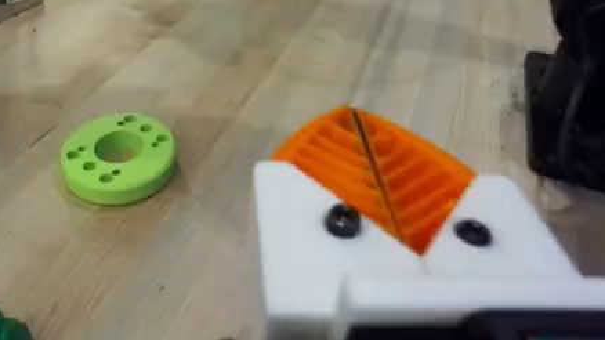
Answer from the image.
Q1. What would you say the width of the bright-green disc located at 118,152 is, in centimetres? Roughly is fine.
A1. 8 centimetres

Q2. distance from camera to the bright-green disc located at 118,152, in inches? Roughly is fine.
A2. 16 inches

